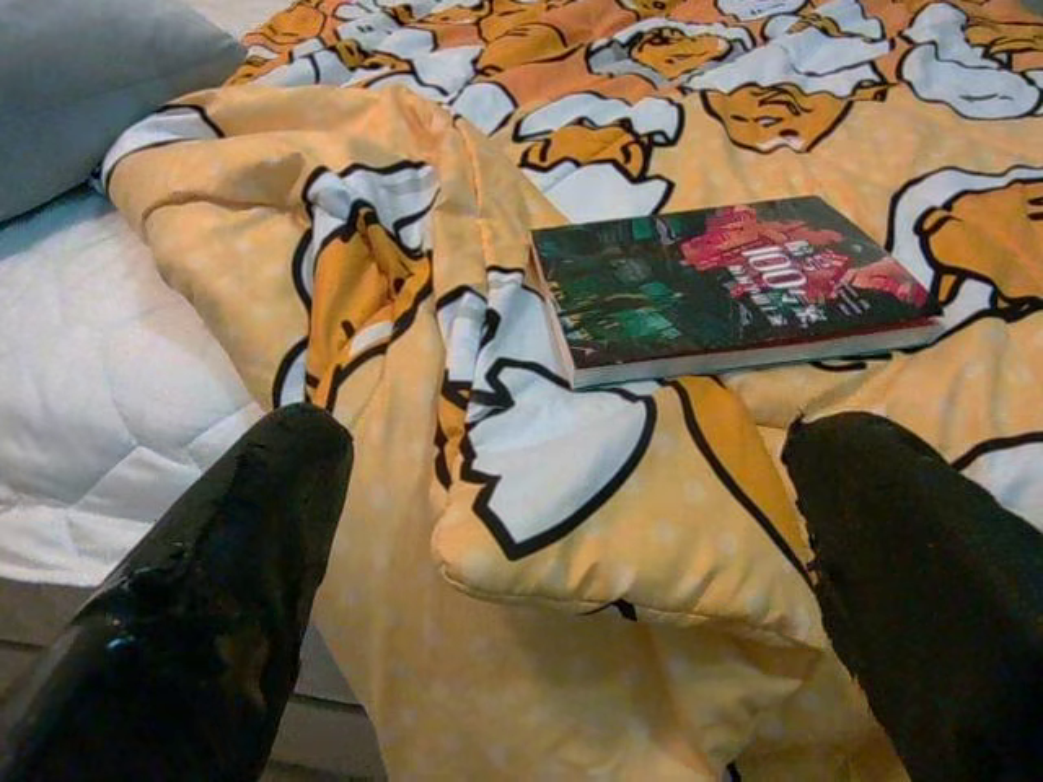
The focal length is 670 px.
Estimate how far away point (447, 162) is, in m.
0.424
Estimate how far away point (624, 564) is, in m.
0.254
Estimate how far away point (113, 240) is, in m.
0.500
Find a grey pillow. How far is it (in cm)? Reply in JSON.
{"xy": [88, 65], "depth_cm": 48.9}
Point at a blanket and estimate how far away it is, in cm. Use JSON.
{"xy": [566, 590], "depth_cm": 24.7}
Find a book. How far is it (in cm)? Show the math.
Position in the image: (704, 292)
Endpoints: (552, 310), (902, 267)
Apparent size = √((902 − 552)² + (310 − 267)²) = 353 px
True size ≈ 19.3 cm
Distance = focal length × true size ÷ apparent size = 670 × 19.3 ÷ 353 = 36.6 cm
